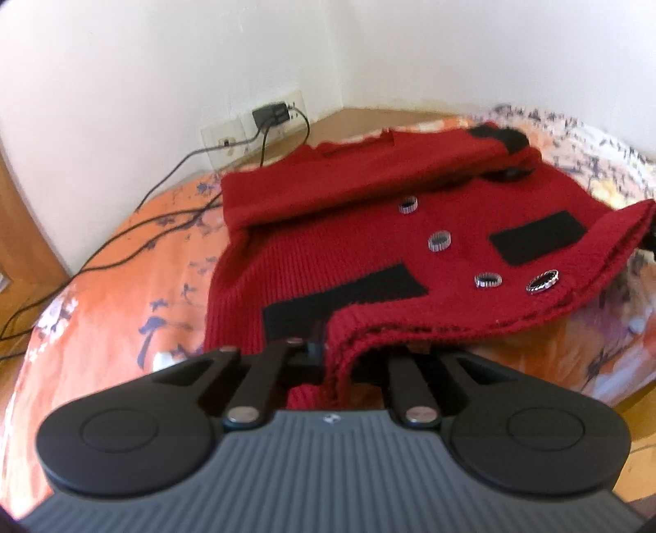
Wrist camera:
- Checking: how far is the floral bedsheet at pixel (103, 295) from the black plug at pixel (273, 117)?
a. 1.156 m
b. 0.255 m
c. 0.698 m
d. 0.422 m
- d
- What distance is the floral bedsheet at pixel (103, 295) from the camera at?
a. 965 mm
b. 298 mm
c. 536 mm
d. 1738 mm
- b
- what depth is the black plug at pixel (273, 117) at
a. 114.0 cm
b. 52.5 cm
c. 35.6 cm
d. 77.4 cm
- b
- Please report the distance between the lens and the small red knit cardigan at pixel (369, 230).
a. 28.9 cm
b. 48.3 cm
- a
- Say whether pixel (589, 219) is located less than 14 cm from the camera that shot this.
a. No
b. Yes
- a
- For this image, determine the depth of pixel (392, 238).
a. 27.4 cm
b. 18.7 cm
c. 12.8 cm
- a
